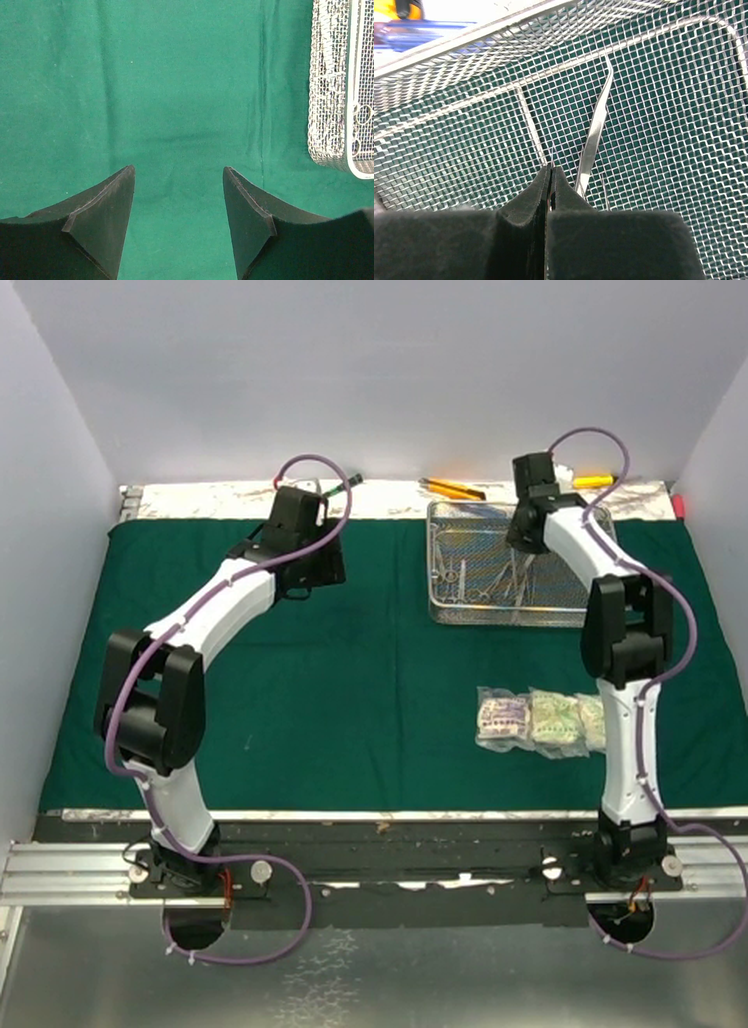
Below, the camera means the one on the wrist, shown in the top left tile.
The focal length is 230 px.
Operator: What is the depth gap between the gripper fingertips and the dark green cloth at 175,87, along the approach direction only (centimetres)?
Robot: 13 cm
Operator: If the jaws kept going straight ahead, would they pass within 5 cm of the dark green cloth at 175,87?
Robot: yes
